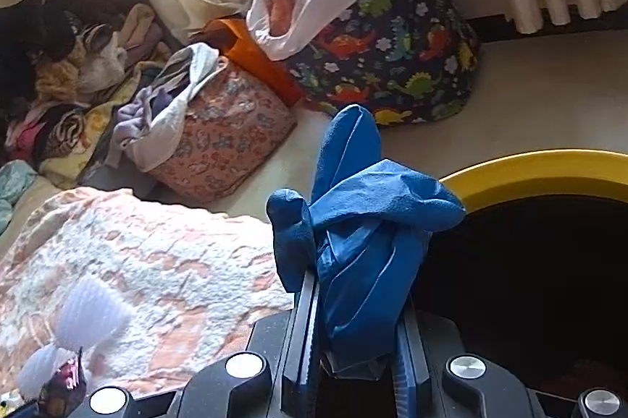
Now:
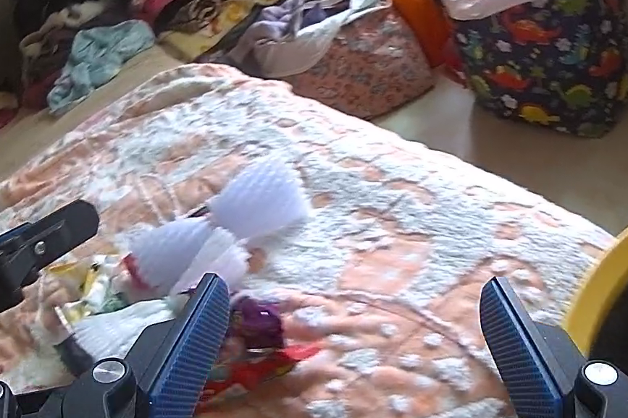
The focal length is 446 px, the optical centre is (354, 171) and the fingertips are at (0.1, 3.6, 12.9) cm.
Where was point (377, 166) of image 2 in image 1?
[172, 254]
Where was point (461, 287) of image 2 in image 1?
[228, 345]
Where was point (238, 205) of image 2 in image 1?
[69, 325]
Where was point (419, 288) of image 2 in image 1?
[198, 354]
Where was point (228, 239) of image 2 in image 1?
[67, 355]
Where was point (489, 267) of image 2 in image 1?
[246, 322]
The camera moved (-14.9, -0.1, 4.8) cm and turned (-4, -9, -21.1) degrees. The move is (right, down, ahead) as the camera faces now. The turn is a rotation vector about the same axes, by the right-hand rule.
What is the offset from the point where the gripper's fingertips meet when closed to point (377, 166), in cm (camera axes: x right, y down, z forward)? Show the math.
Match in image 1: (172, 254)
Lens distortion: too large to triangulate
Depth by eye: about 39.4 cm
Right of the camera = (x - centre x) * depth / focal length = (377 - 354) * 39.4 / 446 = 2.0 cm
Down from the camera = (y - centre y) * depth / focal length = (166 - 171) * 39.4 / 446 = -0.4 cm
From the fingertips = (right, down, depth) - fingertips = (2.0, -0.4, 39.4) - (0.1, 3.6, 12.9) = (1.9, -4.0, 26.5) cm
Would closing now pinch that exact spot? no
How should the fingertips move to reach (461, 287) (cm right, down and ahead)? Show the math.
Match in image 1: (228, 345)
Lens distortion: too large to triangulate
Depth by eye: about 27.3 cm
Right of the camera: about 6.8 cm
Down from the camera: about 7.4 cm
From the fingertips = (right, down, depth) - fingertips = (6.8, 7.4, 27.3) - (0.1, 3.6, 12.9) = (6.7, 3.8, 14.4) cm
Would closing now pinch that exact spot? no
